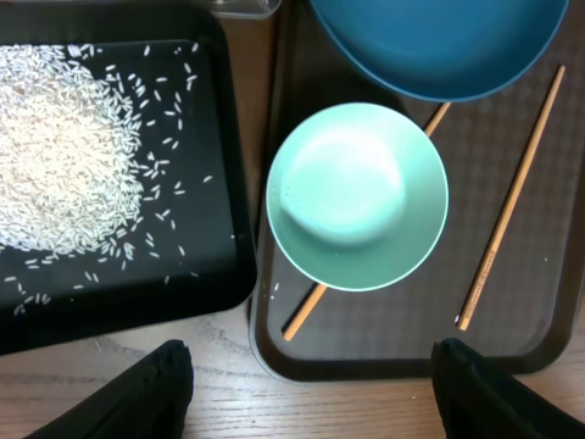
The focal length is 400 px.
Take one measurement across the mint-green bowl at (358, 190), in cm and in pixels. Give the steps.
Actual size ≈ 12.0 cm
Opposite edges: (292, 262), (422, 131)
Size in the image = sqrt((422 - 292)^2 + (262 - 131)^2) = 185 px
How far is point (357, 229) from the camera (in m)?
0.30
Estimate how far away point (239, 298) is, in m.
0.26
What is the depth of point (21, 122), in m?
0.24
